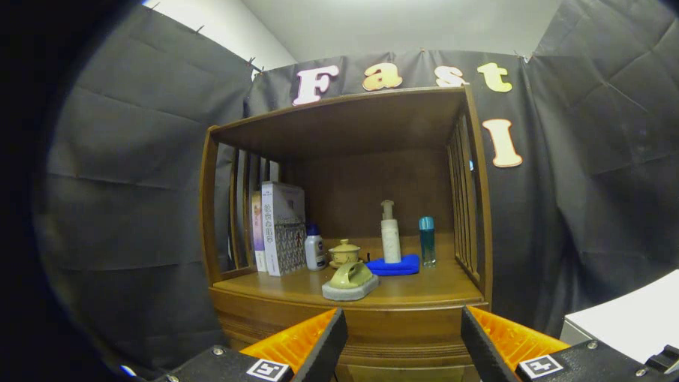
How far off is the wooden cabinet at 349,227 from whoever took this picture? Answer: ~70.8 cm
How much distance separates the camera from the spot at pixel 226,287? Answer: ~44.0 cm
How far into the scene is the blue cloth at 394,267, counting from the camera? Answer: ~50.2 cm
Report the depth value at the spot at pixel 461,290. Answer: ~33.6 cm
